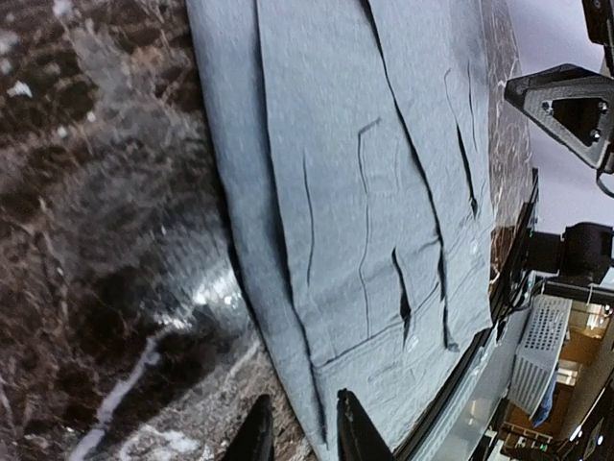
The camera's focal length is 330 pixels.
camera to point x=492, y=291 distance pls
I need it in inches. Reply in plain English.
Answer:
The depth is 13.6in.
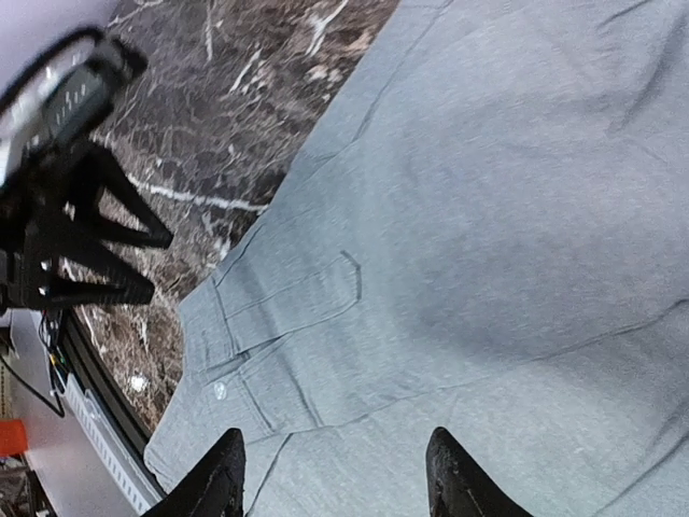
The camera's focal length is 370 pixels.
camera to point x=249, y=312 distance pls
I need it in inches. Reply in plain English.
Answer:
The depth is 8.8in.
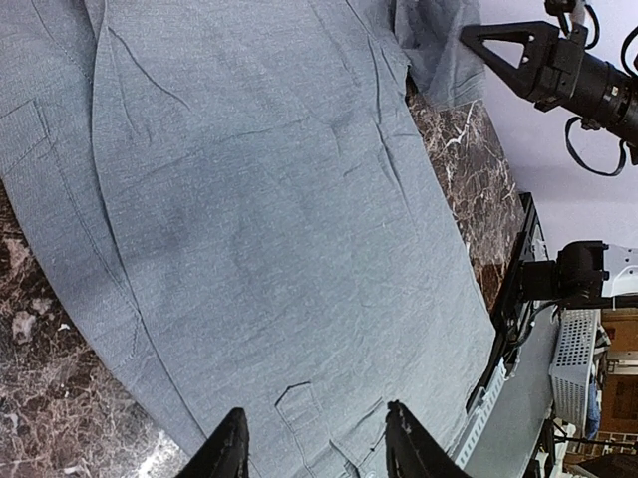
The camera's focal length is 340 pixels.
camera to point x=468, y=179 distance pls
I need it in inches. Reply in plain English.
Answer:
The depth is 15.7in.
